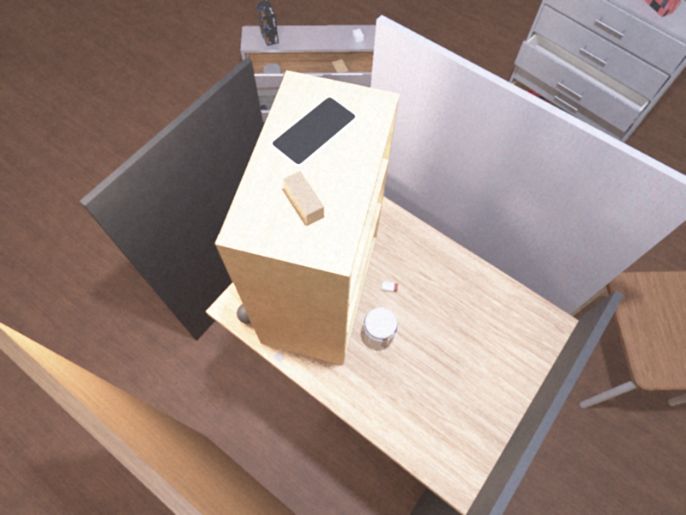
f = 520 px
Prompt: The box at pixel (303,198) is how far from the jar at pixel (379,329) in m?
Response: ~0.53 meters

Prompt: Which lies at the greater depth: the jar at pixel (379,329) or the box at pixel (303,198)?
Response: the jar

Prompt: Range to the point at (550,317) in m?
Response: ~1.39 meters

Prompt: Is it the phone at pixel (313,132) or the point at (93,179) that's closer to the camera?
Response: the phone at pixel (313,132)

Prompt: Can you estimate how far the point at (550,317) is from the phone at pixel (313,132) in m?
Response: ~0.86 meters

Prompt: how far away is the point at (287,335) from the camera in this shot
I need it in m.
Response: ~1.20 meters

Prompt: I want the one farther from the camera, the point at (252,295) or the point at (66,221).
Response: the point at (66,221)

